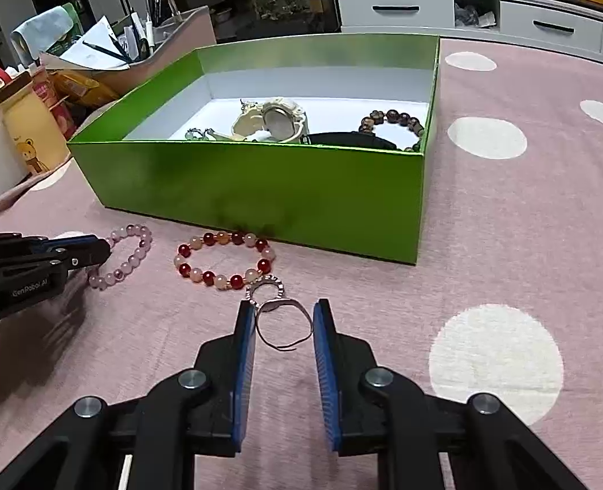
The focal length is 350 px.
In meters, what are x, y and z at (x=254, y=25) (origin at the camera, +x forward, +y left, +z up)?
(1.635, 0.245, 1.184)

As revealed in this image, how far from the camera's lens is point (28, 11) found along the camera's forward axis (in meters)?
2.162

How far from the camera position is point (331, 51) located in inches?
12.05

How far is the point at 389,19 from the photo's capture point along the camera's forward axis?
1.471 metres

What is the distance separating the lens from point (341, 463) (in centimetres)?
13.0

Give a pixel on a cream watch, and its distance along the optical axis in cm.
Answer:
(272, 121), 28.8 cm

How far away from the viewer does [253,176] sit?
18.6cm

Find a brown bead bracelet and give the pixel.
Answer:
(392, 119)

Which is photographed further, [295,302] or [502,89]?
[502,89]

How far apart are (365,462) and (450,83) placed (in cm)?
37.4

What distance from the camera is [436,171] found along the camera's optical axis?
0.244m

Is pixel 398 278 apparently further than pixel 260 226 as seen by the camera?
No

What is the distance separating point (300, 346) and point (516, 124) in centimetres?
27.4

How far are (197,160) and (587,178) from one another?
0.952 ft

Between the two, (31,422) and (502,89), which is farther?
(502,89)

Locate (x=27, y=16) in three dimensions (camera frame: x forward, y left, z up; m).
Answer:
(2.173, 2.778, 2.263)

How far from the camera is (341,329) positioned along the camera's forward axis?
175mm

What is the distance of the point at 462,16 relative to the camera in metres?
1.356

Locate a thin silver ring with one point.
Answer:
(278, 306)

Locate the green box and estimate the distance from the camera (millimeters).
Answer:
[263,193], 193 millimeters

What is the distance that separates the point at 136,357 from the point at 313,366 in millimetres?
102
